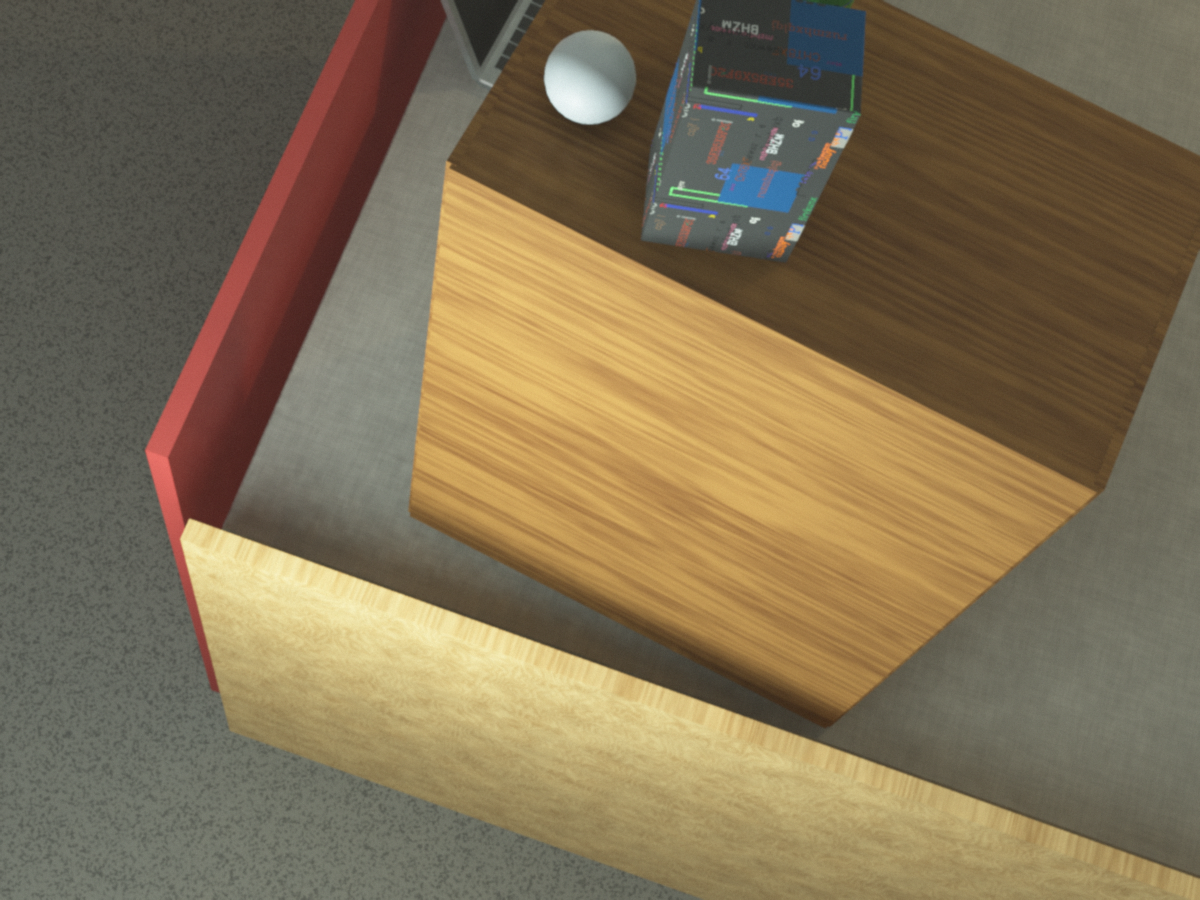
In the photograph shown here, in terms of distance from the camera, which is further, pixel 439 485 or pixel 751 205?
pixel 439 485

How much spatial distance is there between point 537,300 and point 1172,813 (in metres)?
0.896

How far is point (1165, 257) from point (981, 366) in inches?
6.11

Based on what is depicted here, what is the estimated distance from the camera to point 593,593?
5.472 ft

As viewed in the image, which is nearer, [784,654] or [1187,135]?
[784,654]

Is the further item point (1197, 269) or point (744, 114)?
point (1197, 269)

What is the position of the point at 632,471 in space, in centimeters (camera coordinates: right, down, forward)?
(2.5, 1.7, 138.3)

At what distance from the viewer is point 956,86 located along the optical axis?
3.884 ft

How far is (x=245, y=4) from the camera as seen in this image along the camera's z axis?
268.4 centimetres

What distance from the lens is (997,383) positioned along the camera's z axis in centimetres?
110.8

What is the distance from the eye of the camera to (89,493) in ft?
7.805

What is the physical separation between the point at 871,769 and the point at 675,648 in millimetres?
223

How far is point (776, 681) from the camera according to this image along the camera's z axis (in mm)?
1646

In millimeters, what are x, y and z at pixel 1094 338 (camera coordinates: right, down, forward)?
(311, -70, 1129)

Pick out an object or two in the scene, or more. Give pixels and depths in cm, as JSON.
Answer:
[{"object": "box", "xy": [753, 124], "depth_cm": 97.7}]

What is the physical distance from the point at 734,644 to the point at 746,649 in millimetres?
12

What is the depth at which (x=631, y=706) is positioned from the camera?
159.6cm

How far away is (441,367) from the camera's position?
4.524 ft
